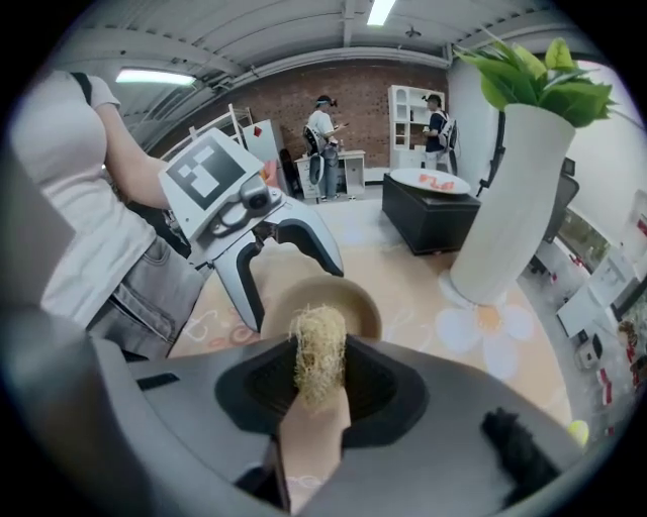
(1) Locate a loofah with one point.
Solution: (x=320, y=354)
